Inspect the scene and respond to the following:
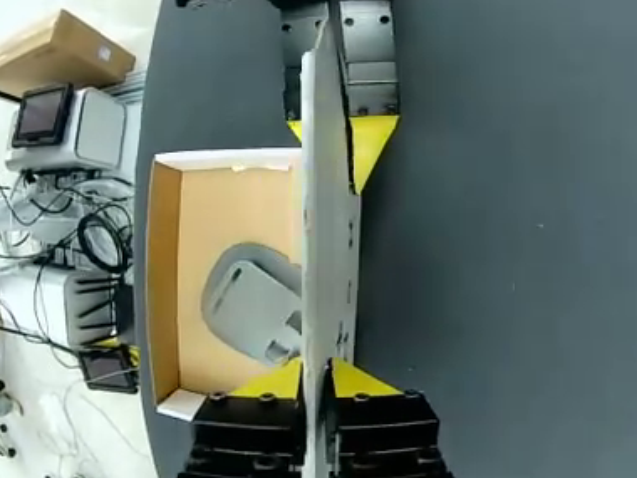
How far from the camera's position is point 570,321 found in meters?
0.226

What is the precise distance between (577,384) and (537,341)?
68 millimetres

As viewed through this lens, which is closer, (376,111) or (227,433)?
(227,433)

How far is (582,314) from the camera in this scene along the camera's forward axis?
0.737 feet

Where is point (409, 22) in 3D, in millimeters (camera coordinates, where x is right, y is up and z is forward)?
(74, 176, 242)

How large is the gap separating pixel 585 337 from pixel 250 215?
0.964 ft

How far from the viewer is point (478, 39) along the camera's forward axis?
0.234 meters

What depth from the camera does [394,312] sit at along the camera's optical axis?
24.7 centimetres

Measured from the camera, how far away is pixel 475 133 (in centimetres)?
23.7

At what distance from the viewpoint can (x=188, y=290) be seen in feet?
0.883

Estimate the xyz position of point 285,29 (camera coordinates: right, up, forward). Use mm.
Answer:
(-14, 91, 133)

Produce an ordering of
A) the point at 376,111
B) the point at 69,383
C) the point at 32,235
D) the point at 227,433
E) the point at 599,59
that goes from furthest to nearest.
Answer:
the point at 69,383, the point at 32,235, the point at 599,59, the point at 376,111, the point at 227,433

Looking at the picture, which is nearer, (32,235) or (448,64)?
(448,64)

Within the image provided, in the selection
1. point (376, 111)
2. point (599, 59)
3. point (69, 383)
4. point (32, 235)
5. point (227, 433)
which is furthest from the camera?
point (69, 383)

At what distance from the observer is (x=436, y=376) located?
0.243 m

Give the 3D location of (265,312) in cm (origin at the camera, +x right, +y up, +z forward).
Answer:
(-3.8, -5.3, 24.7)

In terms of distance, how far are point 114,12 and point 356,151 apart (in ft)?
5.631

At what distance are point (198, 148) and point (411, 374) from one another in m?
0.243

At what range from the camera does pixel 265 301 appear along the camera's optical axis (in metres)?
0.247

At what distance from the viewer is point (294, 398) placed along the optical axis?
9.0 cm

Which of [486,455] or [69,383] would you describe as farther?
[69,383]

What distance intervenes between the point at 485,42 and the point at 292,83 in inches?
7.63

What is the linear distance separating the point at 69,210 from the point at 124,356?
52.9 centimetres
